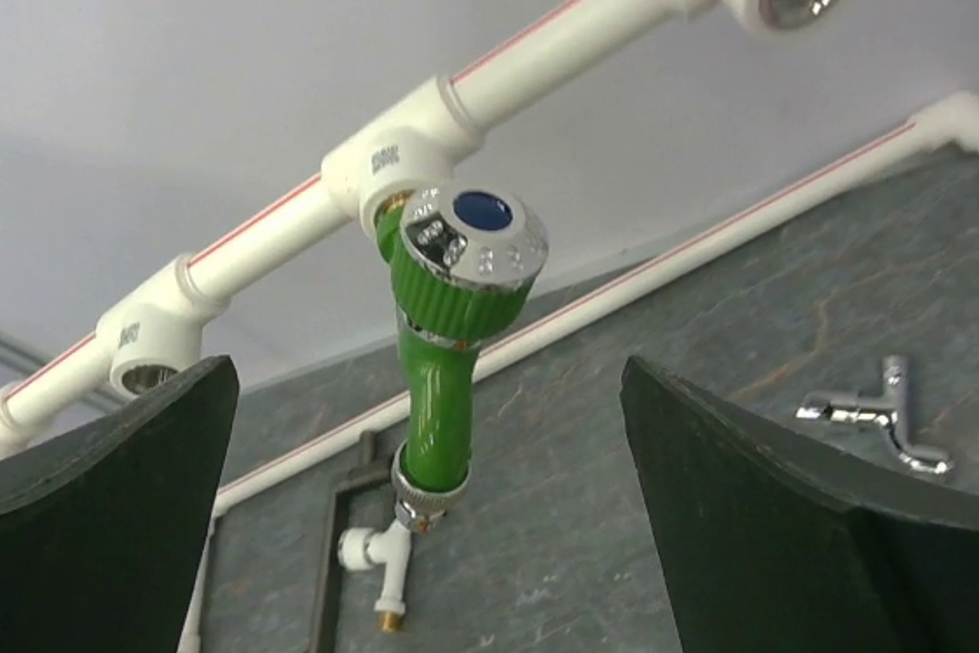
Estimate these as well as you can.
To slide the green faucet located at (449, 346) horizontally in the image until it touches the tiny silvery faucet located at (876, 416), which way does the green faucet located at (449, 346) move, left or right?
right
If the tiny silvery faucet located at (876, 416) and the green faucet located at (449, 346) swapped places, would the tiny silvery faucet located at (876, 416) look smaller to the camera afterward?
no
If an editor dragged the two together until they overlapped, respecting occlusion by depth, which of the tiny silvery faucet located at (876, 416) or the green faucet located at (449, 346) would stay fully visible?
the green faucet
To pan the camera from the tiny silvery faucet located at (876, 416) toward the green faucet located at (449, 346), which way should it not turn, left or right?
right
